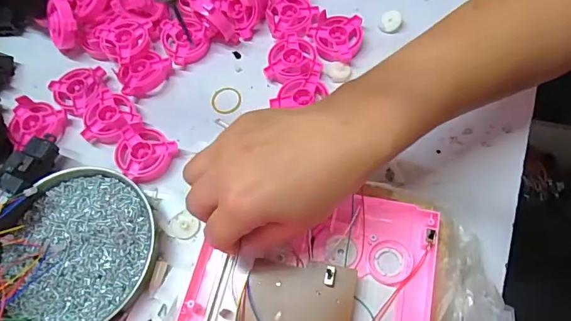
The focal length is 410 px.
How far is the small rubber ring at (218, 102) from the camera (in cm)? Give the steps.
Edges: (210, 100), (241, 100)
Real size ~ 3.0 cm
Apparent size = 241 - 210 = 31 px
Depth = focal length * real size / apparent size = 410 * 3.0 / 31 = 39.7 cm
